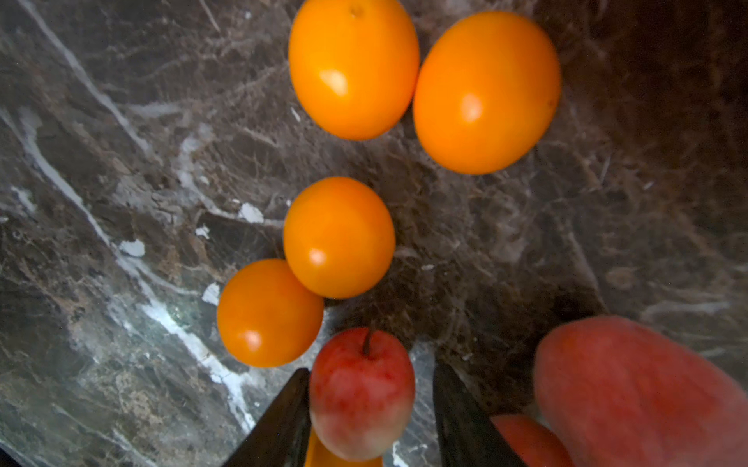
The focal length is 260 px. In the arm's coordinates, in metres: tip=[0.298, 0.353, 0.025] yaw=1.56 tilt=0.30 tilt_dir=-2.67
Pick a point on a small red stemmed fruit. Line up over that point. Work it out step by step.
Small red stemmed fruit: at (360, 405)
Spot straight below the gripper: (374, 381)
Offset right in the picture ≈ -0.001 m
Offset up in the picture ≈ 0.008 m, ignoring height (the point only appears below the landing spot because of the viewpoint)
Picture right, in the arm's axes = (cos(yaw), sin(yaw)) = (cos(1.56), sin(1.56)) = (0.011, 1.000)
Picture up, in the arm's axes = (-sin(yaw), cos(yaw)) = (-1.000, 0.011)
Move = offset right × picture right + offset up × picture up = -0.001 × (0.011, 1.000) + 0.008 × (-1.000, 0.011) = (-0.008, -0.001) m
Goal = tip + move = (0.298, 0.353) + (-0.008, -0.001) = (0.290, 0.352) m
Distance to move = √((-0.008)² + (-0.001)²) = 0.008 m
Already lined up (within 0.02 m)? 0.008 < 0.02, so yes
